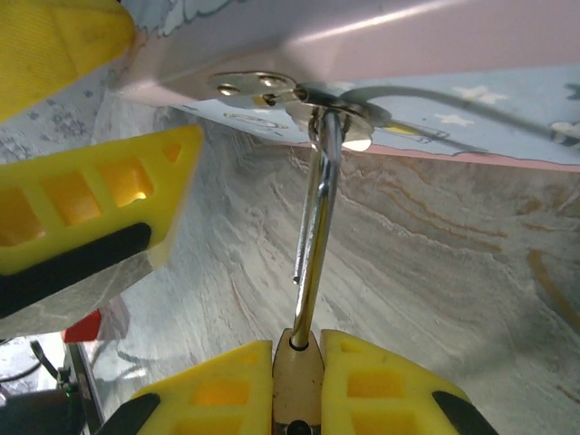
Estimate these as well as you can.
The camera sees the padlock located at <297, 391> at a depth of seventy-two millimetres.
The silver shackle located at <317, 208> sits sixty-four millimetres from the camera.
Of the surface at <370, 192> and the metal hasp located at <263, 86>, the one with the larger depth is the surface at <370, 192>.
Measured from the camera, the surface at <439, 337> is ninety-seven millimetres away.
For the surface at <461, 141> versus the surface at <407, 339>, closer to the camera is the surface at <461, 141>.
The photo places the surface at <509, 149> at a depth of seventy millimetres.
